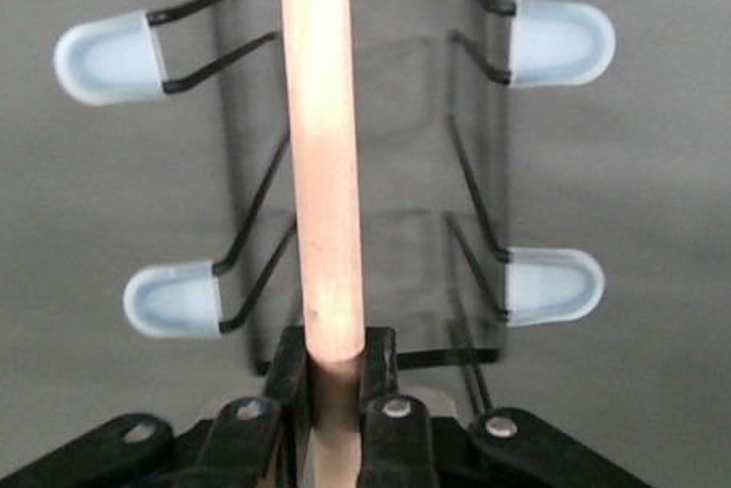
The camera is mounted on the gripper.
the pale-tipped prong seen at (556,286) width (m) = 0.026
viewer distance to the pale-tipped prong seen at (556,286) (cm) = 16.4
